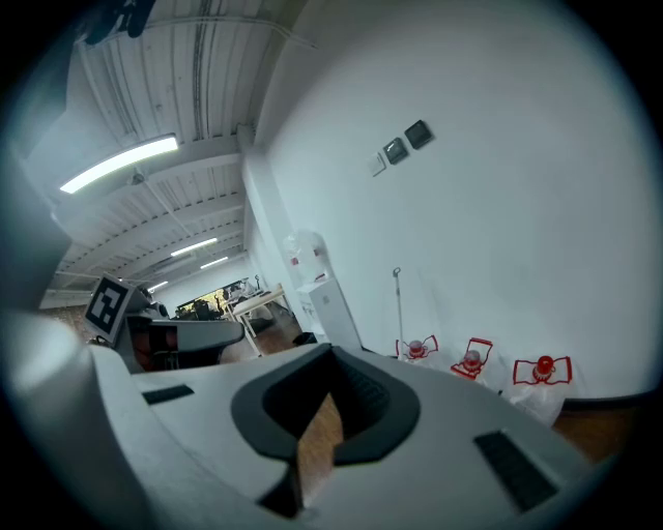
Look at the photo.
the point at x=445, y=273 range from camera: 1.9 ft.
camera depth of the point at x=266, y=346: 7.8 ft.
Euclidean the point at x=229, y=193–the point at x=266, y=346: 10.6 ft.
